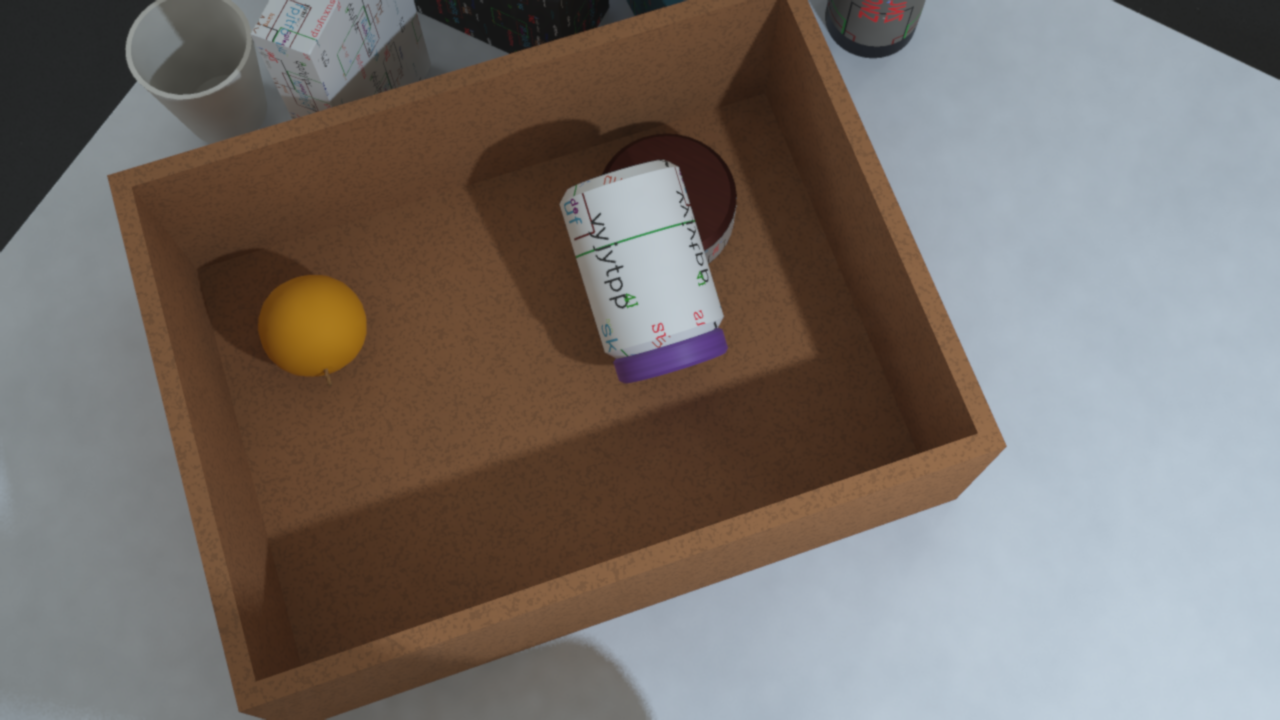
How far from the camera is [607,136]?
87.7cm

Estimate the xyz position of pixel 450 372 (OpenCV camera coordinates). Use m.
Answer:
(-0.115, 0.008, 0.834)

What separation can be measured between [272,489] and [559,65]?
0.299 meters

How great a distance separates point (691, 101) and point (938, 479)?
29.9 centimetres

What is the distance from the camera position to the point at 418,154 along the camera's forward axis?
81.7 cm

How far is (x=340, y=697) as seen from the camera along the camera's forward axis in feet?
2.357

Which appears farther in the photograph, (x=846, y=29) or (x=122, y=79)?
(x=122, y=79)

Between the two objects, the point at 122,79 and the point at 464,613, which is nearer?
the point at 464,613

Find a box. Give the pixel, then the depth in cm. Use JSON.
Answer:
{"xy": [339, 50], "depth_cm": 75.6}

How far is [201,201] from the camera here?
2.570 feet

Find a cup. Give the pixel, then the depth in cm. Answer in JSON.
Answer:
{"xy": [198, 63], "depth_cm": 88.2}

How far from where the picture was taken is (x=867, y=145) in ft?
2.469

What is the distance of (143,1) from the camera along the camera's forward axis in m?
1.766

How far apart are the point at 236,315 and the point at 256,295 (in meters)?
0.017

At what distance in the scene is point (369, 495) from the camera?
31.87 inches

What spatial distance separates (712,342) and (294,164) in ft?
0.845

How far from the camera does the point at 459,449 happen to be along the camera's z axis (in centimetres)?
81.9

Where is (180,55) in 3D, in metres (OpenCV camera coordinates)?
(-0.290, -0.192, 0.867)

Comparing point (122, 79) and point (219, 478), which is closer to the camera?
point (219, 478)
